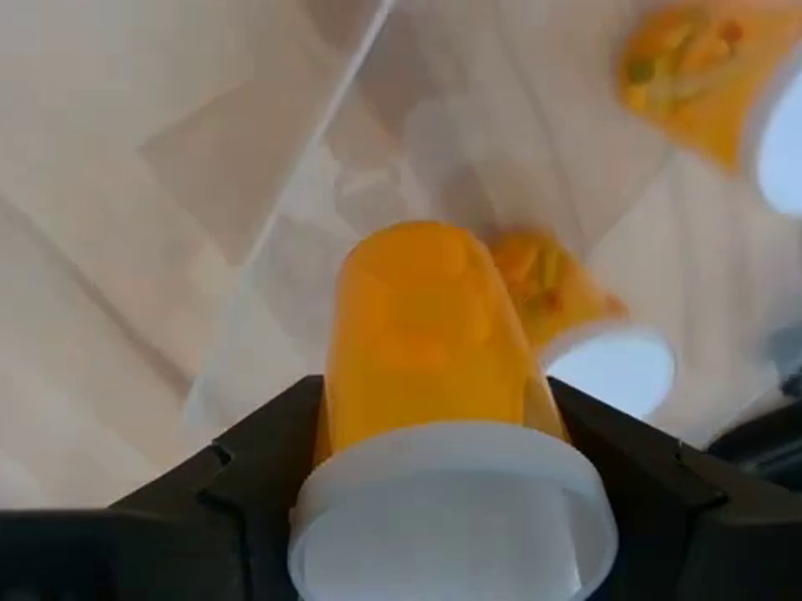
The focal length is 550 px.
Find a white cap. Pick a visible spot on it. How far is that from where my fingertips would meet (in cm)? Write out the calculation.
Where the fingertips would meet: pixel (435, 396), depth ≈ 10.9 cm
White cap: pixel (456, 510), depth ≈ 7.2 cm
Ahead = object depth − fingertip depth = 7.2 − 10.9 = -3.7 cm
Right of the fingertips ≈ -0.1 cm
Down from the fingertips ≈ 0.9 cm
Straight-line distance = √(ahead² + right² + down²) = √((-3.7)² + (-0.1)² + 0.9²) = 3.8 cm
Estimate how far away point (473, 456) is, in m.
0.067
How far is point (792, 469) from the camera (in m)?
0.291
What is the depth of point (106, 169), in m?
0.181
